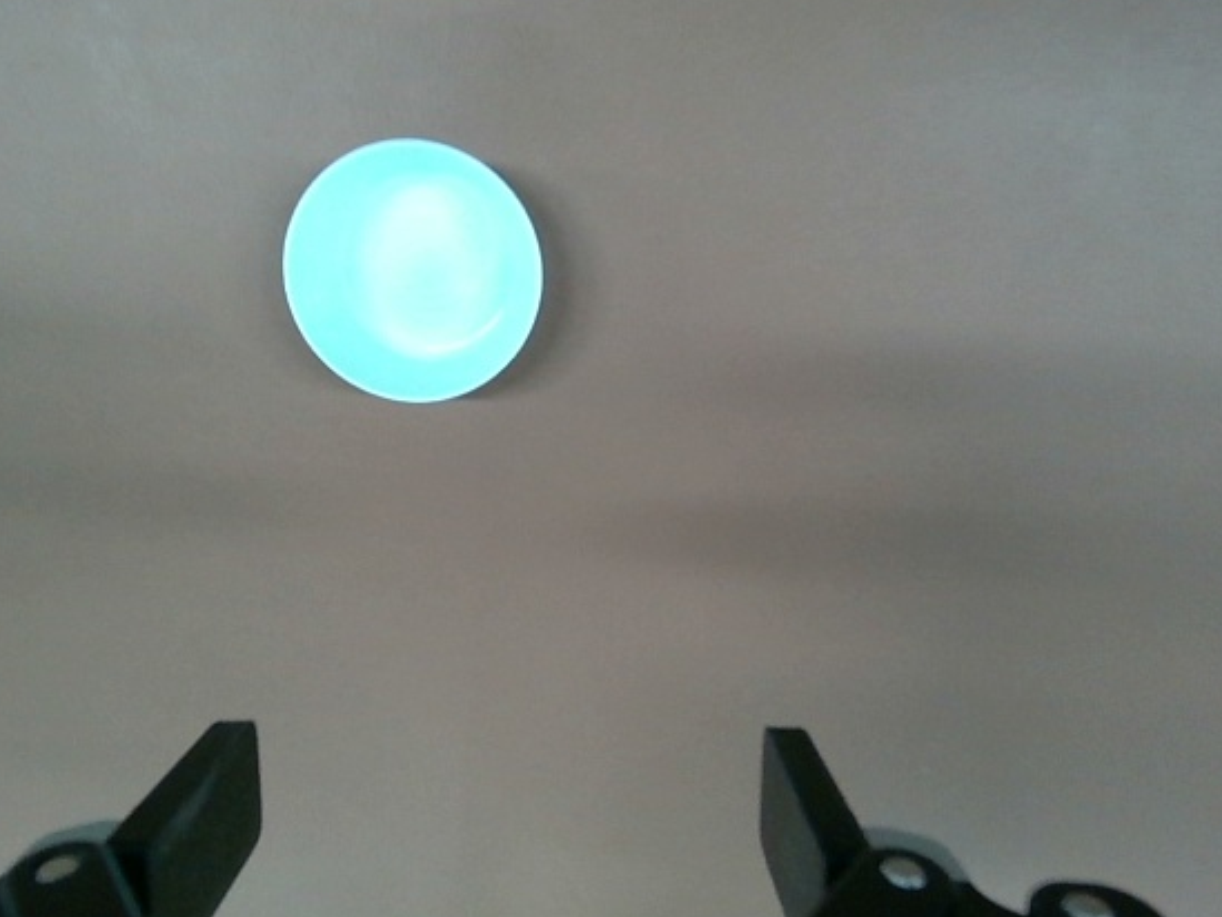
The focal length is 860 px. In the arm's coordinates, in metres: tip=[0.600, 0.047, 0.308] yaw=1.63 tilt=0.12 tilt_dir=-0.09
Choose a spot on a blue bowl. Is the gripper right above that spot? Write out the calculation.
Blue bowl: at (415, 268)
Going straight down, the gripper lands at: (559, 413)
Error right in the picture ≈ -0.072 m
Error up in the picture ≈ 0.076 m
Picture right, in the arm's axes = (cos(yaw), sin(yaw)) = (cos(1.63), sin(1.63)) = (-0.059, 0.998)
Picture up, in the arm's axes = (-sin(yaw), cos(yaw)) = (-0.998, -0.059)
Move = error right · picture right + error up · picture up = -0.072 · (-0.059, 0.998) + 0.076 · (-0.998, -0.059) = (-0.072, -0.076) m
Goal = tip + move = (0.600, 0.047) + (-0.072, -0.076) = (0.528, -0.029) m
Distance to move = √((-0.072)² + (-0.076)²) = 0.105 m
Lined up (within 0.02 m)? 0.105 ≥ 0.02, so no
